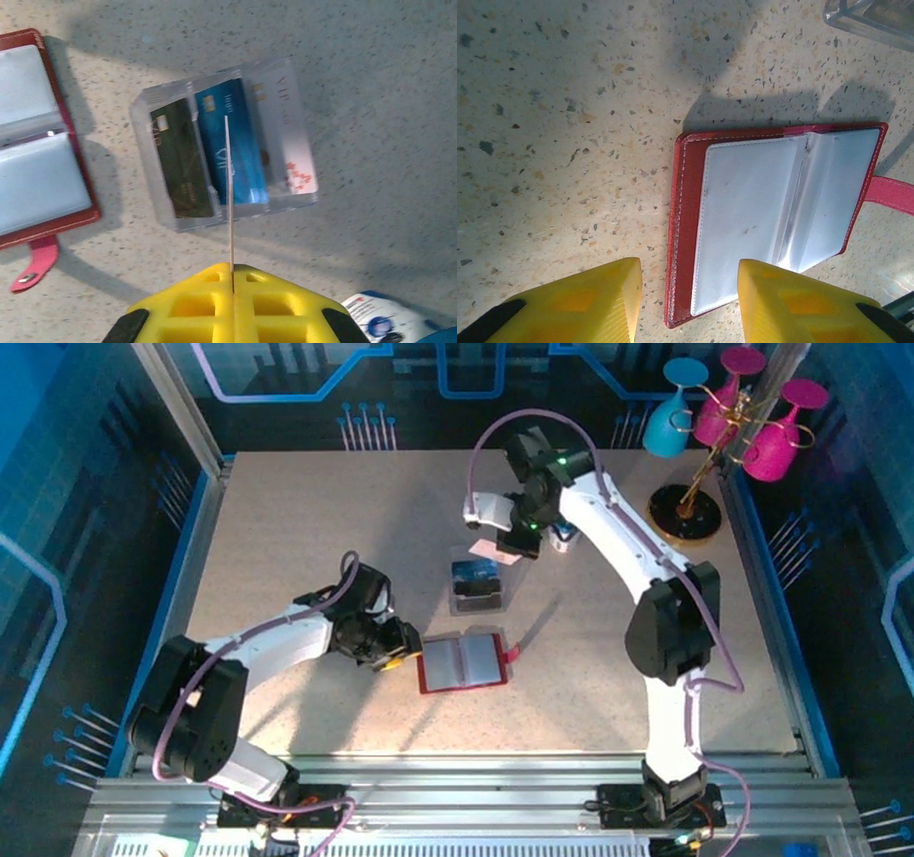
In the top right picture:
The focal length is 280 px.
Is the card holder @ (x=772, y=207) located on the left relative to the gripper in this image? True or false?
false

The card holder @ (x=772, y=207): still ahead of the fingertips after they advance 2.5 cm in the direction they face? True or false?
true

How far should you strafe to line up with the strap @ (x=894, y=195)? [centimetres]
15.2 cm to the right

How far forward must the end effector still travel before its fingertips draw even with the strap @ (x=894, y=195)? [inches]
roughly 4.3 in

